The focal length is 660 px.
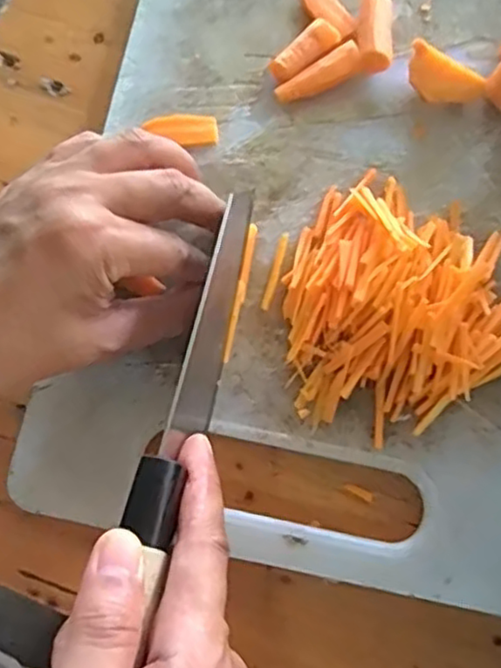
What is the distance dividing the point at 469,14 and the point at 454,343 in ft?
0.621

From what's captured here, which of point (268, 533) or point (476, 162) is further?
point (476, 162)

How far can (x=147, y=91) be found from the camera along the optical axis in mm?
347

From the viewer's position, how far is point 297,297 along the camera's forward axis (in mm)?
318

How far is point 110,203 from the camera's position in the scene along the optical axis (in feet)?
0.871

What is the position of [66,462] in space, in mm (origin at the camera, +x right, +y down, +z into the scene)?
(-84, 59, 295)

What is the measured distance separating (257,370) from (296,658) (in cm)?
13.2

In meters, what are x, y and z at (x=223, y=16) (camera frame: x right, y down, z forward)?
(-0.015, -0.170, 0.361)

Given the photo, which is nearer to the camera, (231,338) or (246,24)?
(231,338)

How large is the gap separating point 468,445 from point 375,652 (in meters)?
0.104

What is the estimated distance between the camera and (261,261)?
33.1 centimetres

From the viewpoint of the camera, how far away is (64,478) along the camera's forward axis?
29.2 cm

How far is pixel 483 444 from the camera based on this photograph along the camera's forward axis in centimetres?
31.2

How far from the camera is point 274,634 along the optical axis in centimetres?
29.3

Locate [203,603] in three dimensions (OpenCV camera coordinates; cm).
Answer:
(-1.5, 8.8, 20.8)

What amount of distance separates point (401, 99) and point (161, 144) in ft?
0.458

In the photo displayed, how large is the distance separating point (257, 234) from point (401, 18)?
0.486ft

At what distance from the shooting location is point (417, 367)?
31.1cm

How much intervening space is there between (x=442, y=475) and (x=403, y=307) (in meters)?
0.080

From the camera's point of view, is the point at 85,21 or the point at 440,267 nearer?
the point at 440,267

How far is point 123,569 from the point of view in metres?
0.209
